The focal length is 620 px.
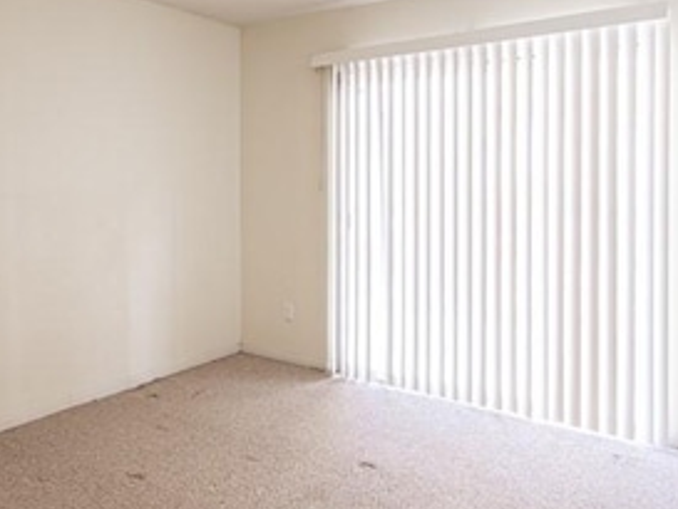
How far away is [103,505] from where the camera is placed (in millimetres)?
2600

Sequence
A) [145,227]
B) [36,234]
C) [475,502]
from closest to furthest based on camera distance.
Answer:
[475,502] < [36,234] < [145,227]

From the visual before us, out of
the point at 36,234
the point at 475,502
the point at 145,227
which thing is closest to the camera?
the point at 475,502

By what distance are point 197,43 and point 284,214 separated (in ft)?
4.65

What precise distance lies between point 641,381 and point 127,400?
2.84 metres

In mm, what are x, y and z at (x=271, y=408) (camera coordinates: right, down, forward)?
(-435, 886, 3762)

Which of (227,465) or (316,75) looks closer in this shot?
(227,465)

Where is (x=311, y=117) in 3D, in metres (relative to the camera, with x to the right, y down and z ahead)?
(-0.23, -1.00, 4.37)

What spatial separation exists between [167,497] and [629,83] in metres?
3.00

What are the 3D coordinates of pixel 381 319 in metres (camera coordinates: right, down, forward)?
(0.24, 0.40, 4.27)

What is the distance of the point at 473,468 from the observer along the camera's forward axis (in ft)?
10.4

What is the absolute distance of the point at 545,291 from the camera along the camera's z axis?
366 centimetres

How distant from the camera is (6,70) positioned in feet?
10.1

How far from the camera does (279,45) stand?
175 inches

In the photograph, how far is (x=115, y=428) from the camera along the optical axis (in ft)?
11.1

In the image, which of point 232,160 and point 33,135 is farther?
point 232,160

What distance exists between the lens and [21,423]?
3.35m

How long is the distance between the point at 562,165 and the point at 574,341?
3.12 feet

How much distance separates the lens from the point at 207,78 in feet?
14.4

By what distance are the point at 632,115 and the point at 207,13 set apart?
2.78m

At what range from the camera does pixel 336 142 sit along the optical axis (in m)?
4.24

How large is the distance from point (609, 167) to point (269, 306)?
2491 mm

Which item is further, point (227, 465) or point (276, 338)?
point (276, 338)
